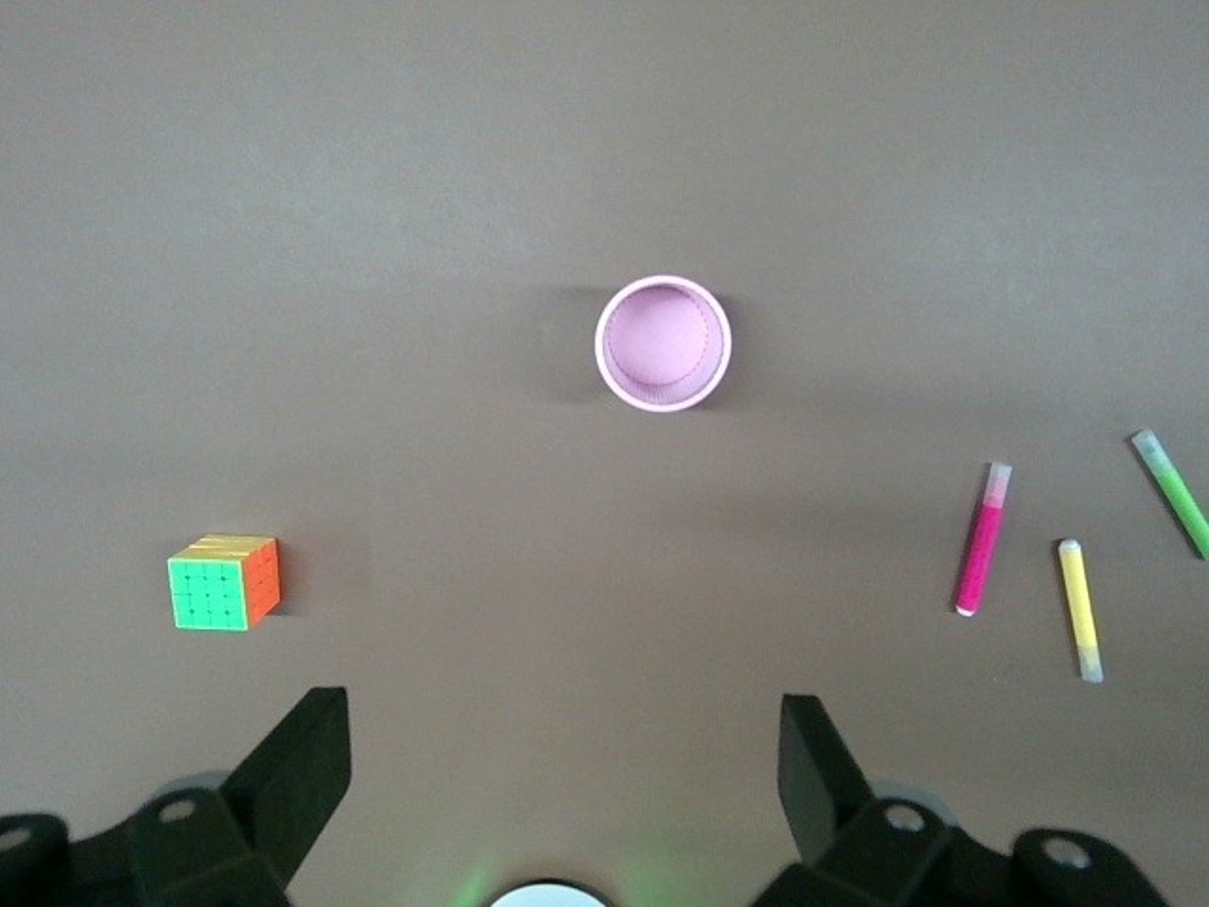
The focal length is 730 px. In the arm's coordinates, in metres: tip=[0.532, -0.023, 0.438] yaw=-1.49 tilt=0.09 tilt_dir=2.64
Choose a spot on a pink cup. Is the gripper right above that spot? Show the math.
Pink cup: at (665, 329)
Going straight down, the gripper lands at: (623, 450)
Offset right in the image ≈ 0.035 m
Offset up in the image ≈ 0.096 m
Image right, in the arm's axes = (cos(yaw), sin(yaw)) = (cos(-1.49), sin(-1.49)) = (0.081, -0.997)
Image up, in the arm's axes = (-sin(yaw), cos(yaw)) = (0.997, 0.081)
Move = offset right × image right + offset up × image up = 0.035 × (0.081, -0.997) + 0.096 × (0.997, 0.081) = (0.099, -0.027) m
Target = tip + move = (0.532, -0.023) + (0.099, -0.027) = (0.631, -0.050) m
Distance to move = √(0.099² + (-0.027)²) = 0.103 m
Lined up (within 0.02 m)? 0.103 ≥ 0.02, so no
